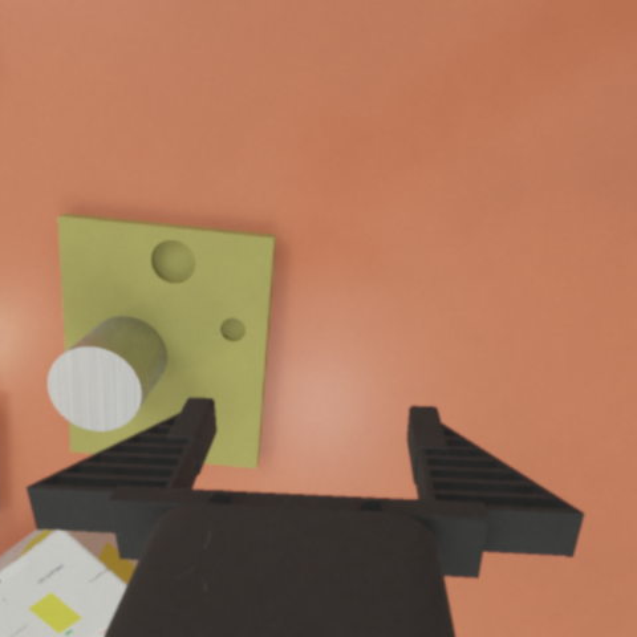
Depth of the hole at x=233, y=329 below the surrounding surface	0.4cm
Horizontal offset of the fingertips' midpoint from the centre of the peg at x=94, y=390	9.5cm
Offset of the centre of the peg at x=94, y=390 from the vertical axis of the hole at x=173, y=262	5.4cm
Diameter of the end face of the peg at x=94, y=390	4.0cm
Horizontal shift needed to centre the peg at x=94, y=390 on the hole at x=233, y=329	5.5cm
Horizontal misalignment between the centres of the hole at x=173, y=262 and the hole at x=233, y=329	4.3cm
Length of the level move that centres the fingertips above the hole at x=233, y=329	4.1cm
